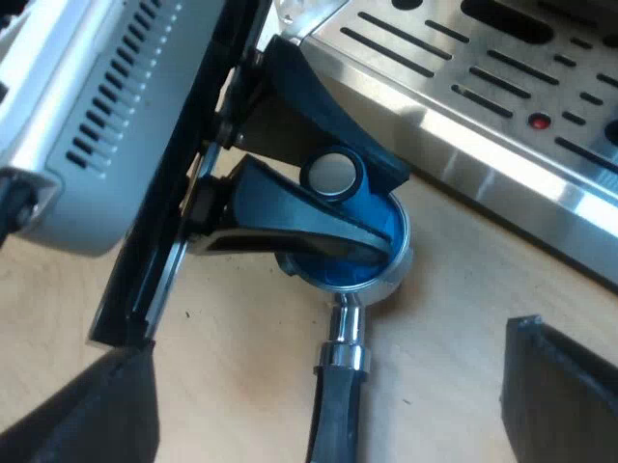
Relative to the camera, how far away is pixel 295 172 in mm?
334

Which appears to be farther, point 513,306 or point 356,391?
point 513,306

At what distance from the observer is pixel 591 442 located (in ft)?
0.27

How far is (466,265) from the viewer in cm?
32.2

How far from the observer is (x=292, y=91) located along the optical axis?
22.3 cm

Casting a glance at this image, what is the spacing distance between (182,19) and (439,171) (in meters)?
0.20

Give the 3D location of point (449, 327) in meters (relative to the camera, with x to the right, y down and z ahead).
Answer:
(0.068, 0.044, 0.306)

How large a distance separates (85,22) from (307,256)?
141 mm

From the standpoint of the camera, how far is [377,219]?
0.835 feet

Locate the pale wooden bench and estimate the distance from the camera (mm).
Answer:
(241,357), 315 mm

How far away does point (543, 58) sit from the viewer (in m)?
0.31

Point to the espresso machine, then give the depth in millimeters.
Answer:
[502,169], 289 millimeters

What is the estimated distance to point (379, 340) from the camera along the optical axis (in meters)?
0.31

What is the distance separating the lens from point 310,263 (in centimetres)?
25.9

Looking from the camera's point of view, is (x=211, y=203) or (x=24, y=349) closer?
(x=211, y=203)

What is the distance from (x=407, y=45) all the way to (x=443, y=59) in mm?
22

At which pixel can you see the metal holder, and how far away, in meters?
(398,265), 0.263 meters

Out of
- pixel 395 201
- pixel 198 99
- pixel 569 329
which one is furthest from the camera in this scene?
pixel 569 329

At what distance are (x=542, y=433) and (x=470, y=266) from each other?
232mm

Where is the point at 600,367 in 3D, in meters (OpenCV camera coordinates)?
(0.039, 0.017, 0.082)
